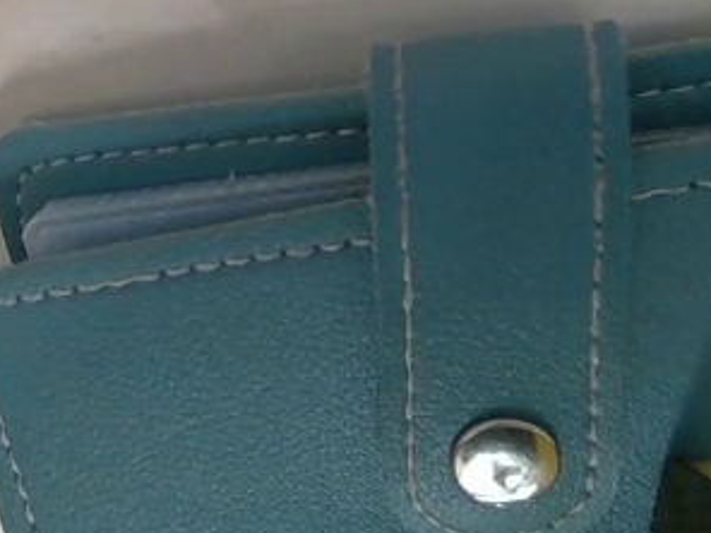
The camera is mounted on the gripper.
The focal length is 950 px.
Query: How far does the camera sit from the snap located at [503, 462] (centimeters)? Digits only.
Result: 9.2
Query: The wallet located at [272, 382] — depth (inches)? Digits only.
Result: 3.6
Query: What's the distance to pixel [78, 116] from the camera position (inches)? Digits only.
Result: 3.7
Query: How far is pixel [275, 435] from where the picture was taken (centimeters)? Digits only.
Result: 9.4
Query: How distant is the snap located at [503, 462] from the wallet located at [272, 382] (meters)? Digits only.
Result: 0.023
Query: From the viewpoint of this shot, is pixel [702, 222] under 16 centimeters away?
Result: Yes
